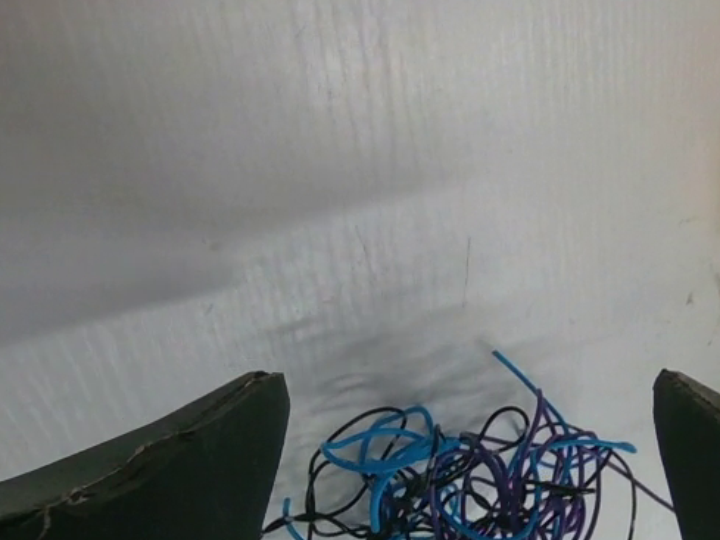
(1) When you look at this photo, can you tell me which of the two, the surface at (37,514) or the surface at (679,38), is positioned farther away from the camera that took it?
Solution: The surface at (679,38).
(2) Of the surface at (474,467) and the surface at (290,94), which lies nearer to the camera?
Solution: The surface at (290,94).
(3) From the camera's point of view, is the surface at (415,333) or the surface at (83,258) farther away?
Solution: The surface at (415,333).
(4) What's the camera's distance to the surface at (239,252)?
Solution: 0.180 metres.
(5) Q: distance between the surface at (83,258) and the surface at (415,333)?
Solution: 0.095 metres.
